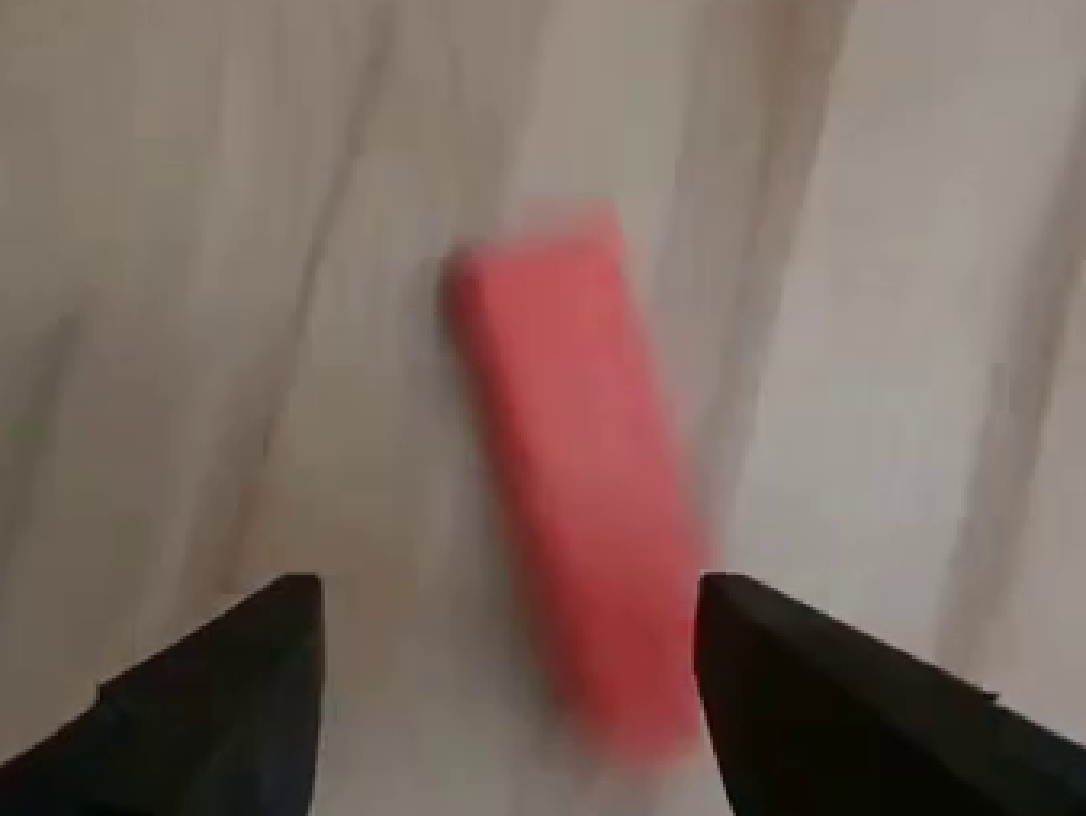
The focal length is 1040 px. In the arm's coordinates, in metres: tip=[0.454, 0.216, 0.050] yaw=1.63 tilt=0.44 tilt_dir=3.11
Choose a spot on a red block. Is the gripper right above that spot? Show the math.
Red block: pixel (579, 467)
Spot straight below the gripper: (474, 575)
Gap right in the image ~ 0.014 m
Gap up in the image ~ 0.016 m
Image right, in the arm's axes = (cos(yaw), sin(yaw)) = (cos(1.63), sin(1.63)) = (-0.059, 0.998)
Image up, in the arm's axes = (-sin(yaw), cos(yaw)) = (-0.998, -0.059)
Move = gap right * image right + gap up * image up = 0.014 * (-0.059, 0.998) + 0.016 * (-0.998, -0.059) = (-0.017, 0.013) m
New position = tip + move = (0.454, 0.216) + (-0.017, 0.013) = (0.437, 0.229) m
Length of the move = sqrt((-0.017)**2 + 0.013**2) = 0.021 m
Lined up (within 0.02 m)? 0.021 >= 0.02, so no
